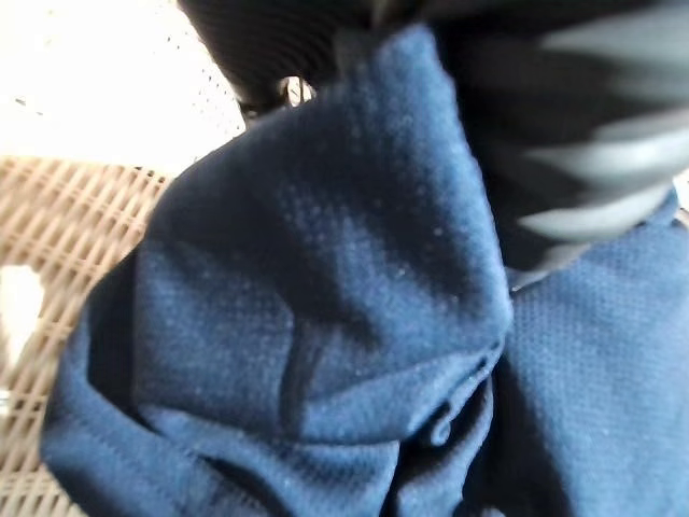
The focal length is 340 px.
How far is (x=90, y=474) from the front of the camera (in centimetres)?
6.6

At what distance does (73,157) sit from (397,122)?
0.17 metres

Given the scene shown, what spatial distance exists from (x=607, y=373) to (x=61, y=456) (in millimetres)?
109

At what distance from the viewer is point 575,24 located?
0.04 m

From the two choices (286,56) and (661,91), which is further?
(286,56)

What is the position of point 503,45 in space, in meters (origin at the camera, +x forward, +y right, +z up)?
(0.046, 0.021, 0.031)

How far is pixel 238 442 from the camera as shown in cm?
6.4

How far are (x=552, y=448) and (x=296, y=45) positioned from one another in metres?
0.09

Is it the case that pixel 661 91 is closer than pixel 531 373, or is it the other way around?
pixel 661 91

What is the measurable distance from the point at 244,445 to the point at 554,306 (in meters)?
0.07

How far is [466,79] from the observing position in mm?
52

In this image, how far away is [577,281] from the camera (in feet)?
0.23

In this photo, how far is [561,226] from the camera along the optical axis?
5.8 cm

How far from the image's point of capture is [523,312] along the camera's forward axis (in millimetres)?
70

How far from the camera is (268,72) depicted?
0.08m

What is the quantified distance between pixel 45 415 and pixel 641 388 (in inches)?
4.50

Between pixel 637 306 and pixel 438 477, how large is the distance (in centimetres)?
5.4

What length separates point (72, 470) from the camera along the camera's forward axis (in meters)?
0.07

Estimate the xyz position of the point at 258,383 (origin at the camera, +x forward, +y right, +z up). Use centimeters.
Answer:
(6.1, -1.7, -2.0)

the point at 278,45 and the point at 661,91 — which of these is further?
the point at 278,45

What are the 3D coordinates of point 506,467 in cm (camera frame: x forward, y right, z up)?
(7.0, 3.3, -4.0)
